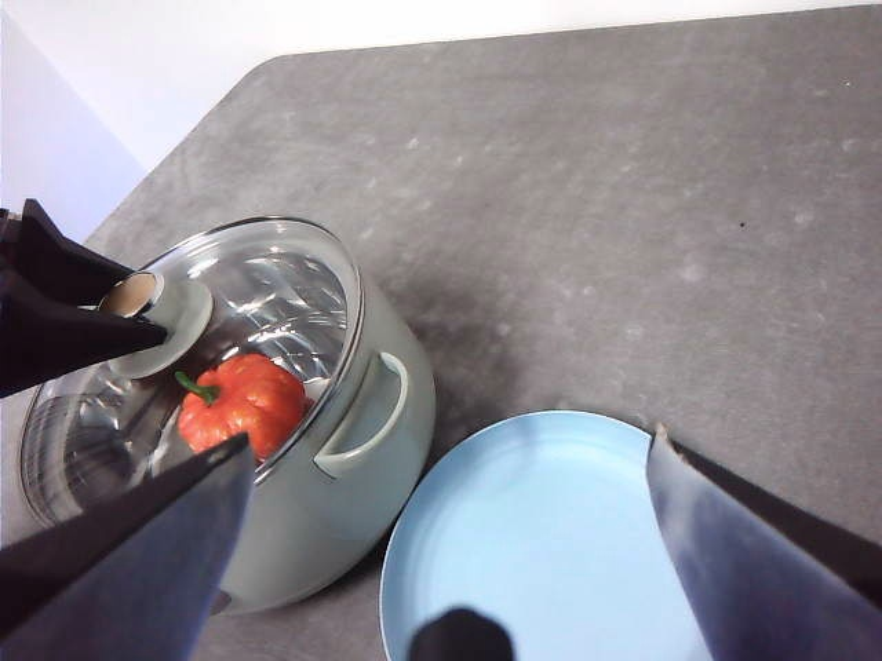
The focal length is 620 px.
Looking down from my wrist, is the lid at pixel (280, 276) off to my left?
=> yes
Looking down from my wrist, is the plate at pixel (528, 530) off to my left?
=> no
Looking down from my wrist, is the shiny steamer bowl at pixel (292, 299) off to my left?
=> yes
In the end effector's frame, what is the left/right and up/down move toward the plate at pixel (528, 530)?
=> The alignment correction needed for the plate at pixel (528, 530) in the end effector's frame is 4.8 cm right and 18.4 cm down.
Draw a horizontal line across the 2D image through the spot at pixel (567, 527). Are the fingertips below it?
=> No.
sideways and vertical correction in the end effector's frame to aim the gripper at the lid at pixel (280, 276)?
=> Aligning the claw with the lid at pixel (280, 276) in the gripper's own frame takes 12.9 cm left and 6.1 cm down.
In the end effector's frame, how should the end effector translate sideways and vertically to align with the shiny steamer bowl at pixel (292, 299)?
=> The gripper should go 12.3 cm left and 8.2 cm down.
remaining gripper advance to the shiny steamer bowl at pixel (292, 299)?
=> 34.5 cm in the pointing direction.
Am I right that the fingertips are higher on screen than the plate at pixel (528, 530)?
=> Yes.
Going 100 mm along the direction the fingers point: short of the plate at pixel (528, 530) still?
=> yes
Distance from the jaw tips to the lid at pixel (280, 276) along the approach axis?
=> It's 33.8 cm.
